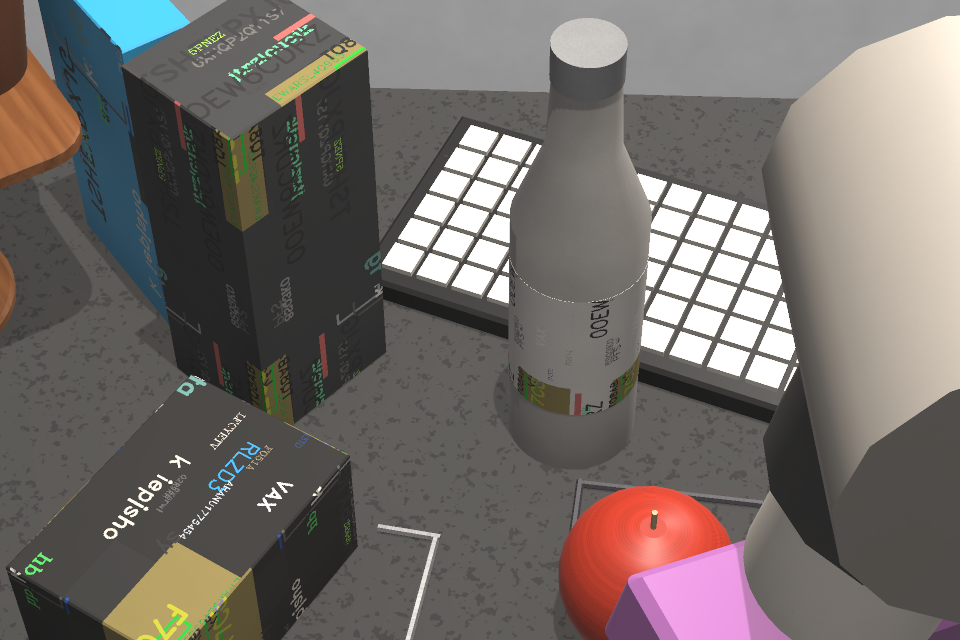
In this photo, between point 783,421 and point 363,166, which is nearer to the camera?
point 783,421

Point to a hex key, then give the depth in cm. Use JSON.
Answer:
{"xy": [614, 487], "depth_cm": 88.8}

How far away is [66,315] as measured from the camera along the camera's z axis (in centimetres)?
96.5

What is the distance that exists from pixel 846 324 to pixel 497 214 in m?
0.542

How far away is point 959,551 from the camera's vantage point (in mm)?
467

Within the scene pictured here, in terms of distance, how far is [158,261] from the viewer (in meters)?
0.884

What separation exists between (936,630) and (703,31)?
3.172 ft

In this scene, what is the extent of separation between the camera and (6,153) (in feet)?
2.824

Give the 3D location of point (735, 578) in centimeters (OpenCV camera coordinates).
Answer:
(7.6, 7.7, 57.5)

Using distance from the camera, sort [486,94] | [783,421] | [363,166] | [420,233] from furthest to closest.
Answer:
[486,94]
[420,233]
[363,166]
[783,421]

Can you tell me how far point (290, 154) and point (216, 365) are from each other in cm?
14.4

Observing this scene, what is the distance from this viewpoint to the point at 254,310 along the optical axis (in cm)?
84.2

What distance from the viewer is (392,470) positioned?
899 millimetres

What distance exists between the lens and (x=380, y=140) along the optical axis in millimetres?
1049

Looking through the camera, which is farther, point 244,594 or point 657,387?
point 657,387

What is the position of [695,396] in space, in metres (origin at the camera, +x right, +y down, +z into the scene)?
(0.103, 0.036, 0.922)

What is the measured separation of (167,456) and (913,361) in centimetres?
45.1

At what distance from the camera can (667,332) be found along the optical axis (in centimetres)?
93.3
